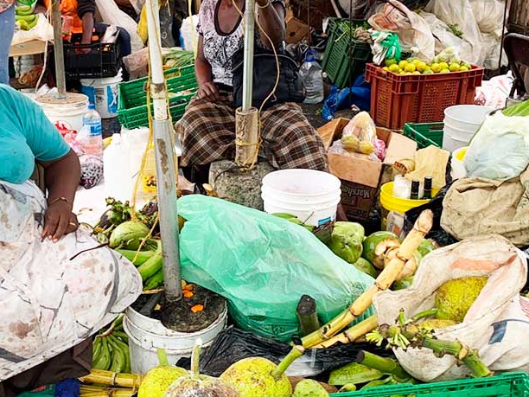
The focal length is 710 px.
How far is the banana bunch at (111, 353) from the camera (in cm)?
312.9
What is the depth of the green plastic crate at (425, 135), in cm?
534.4
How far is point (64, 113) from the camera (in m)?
5.035
